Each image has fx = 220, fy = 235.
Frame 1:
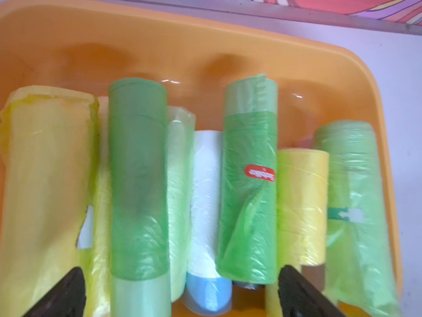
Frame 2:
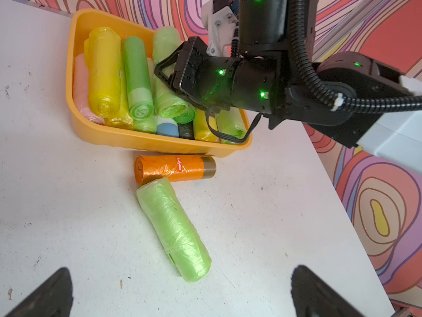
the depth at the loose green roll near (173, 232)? Roughly 32 centimeters from the viewpoint.
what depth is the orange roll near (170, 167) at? I'd estimate 37 centimeters.
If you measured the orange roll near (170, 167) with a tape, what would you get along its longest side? Somewhere around 15 centimeters.
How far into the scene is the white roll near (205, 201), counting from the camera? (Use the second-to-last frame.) Estimated at 19 centimeters.
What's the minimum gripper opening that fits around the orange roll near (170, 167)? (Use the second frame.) Something like 4 centimeters.
